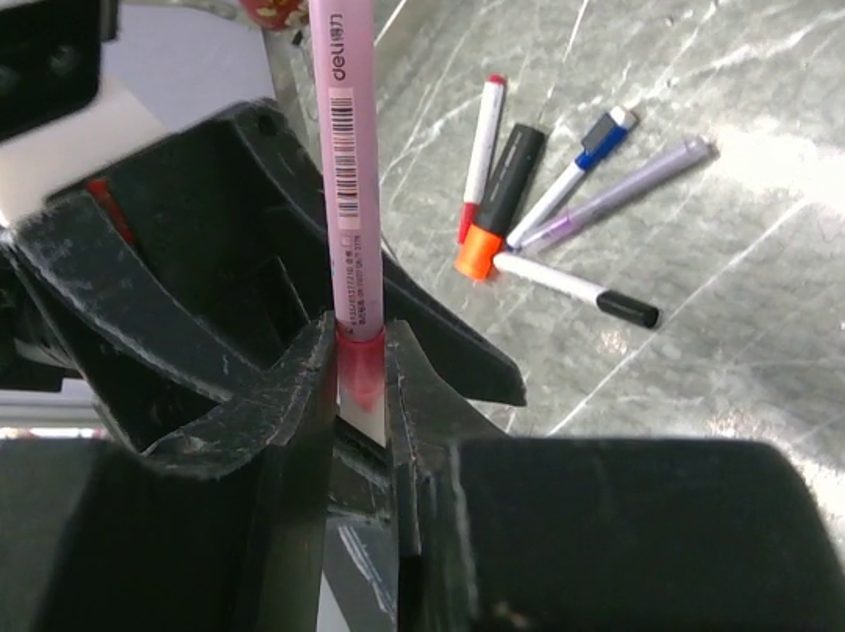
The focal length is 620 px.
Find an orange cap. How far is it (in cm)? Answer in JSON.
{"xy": [474, 258], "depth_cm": 41.2}
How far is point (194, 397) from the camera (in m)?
0.170
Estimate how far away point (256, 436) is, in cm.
7.9
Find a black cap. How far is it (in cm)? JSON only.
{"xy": [630, 308], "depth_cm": 31.1}
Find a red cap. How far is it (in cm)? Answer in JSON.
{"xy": [467, 216], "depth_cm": 43.3}
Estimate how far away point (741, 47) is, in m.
0.292
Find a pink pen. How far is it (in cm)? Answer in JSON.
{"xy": [345, 133], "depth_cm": 11.6}
